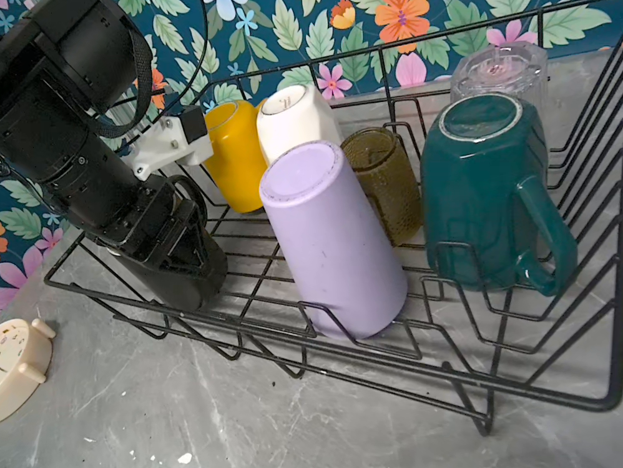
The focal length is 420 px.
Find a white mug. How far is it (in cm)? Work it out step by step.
Pixel: (298, 121)
Edge pixels: (258, 132), (332, 110)
Size in pixels = √((332 − 258)² + (132 − 110)²) = 77 px
Actual size ≈ 7.0 cm
Distance = focal length × actual size / size in pixels = 420 × 7.0 / 77 = 38.2 cm
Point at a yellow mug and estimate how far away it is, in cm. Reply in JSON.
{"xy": [235, 165], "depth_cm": 46.4}
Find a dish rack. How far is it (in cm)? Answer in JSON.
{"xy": [469, 348], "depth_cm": 32.3}
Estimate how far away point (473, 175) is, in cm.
25.5
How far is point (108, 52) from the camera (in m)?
0.29
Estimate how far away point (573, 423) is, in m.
0.27
